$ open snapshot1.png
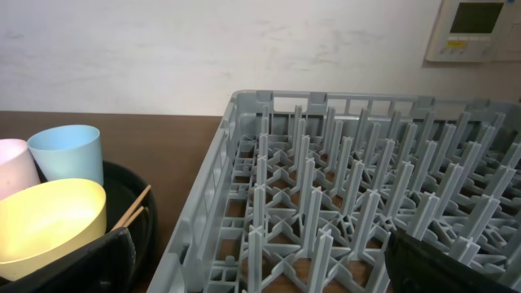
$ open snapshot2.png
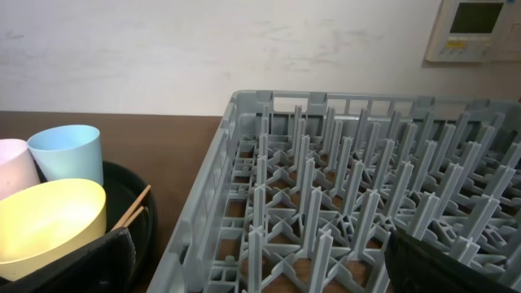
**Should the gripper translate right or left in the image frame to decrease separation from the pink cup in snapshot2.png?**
left

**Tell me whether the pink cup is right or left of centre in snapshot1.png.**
left

